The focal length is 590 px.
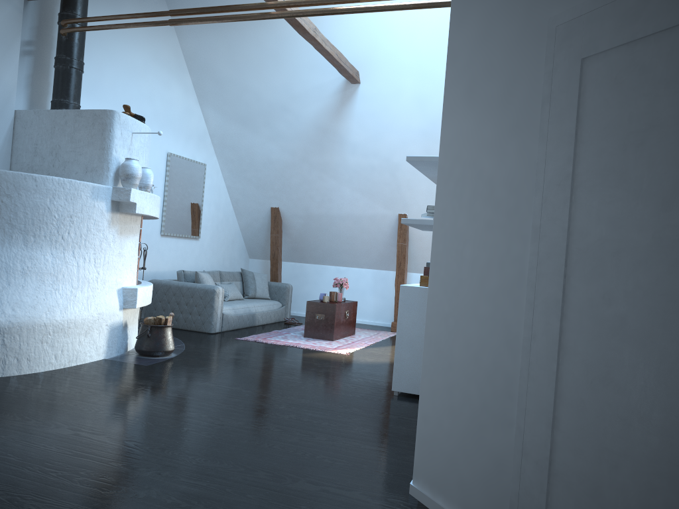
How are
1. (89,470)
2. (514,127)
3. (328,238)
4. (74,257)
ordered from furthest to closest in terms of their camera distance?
(328,238) > (74,257) > (89,470) > (514,127)

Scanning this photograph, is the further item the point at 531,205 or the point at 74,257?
the point at 74,257

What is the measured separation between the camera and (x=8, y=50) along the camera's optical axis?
5714mm

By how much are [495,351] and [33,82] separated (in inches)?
232

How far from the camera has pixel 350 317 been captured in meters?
8.35

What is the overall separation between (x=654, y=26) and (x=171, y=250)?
7.73 meters

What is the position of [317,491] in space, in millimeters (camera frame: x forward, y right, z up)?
(2772, -102, -1117)

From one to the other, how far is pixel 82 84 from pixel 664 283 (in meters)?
6.80

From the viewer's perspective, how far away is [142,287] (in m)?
5.84

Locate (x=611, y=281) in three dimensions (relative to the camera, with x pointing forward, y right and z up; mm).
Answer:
(1881, 869, -86)

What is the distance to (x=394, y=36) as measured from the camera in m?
7.45

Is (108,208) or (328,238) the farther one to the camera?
(328,238)

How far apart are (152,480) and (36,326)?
97.6 inches

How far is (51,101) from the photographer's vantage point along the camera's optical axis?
6.10 m

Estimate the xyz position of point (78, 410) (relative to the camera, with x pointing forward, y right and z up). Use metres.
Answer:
(3.75, -1.66, -1.00)

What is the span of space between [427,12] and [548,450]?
6.25 meters

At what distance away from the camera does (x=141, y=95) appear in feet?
25.7

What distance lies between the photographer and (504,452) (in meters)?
2.28

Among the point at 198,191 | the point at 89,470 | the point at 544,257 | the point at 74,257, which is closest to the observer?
the point at 544,257

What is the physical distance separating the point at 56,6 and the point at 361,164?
4.41 m

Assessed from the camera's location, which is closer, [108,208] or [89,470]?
[89,470]

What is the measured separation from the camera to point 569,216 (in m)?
2.06

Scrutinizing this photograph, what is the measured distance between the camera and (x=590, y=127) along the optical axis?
6.59ft
